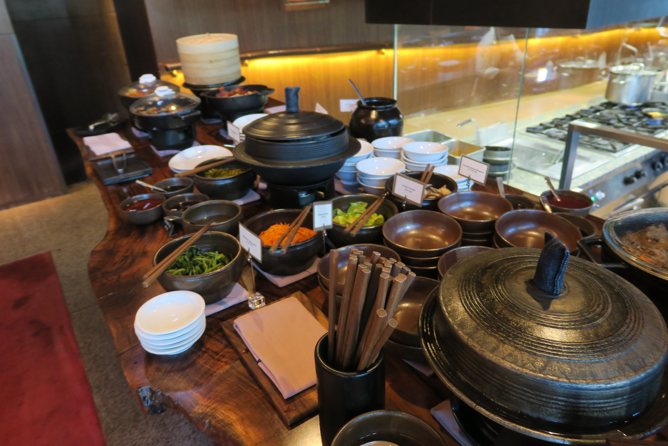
Depth comparison of the black ceramic bowl at [209, 280] and the black pot lid at [293, 122]: the farther is the black pot lid.
Checking the white ceramic bowl at [169, 312] against the bundle of chopsticks at [363, 307], the farther from the camera turns out to be the white ceramic bowl.
Between the spot at pixel [642, 325] and the spot at pixel [572, 16], the greater distance from the camera belongs to the spot at pixel [572, 16].
Looking at the pair of chopsticks at [172, 257] and the spot at pixel [652, 339], what sits nearer the lens is the spot at pixel [652, 339].
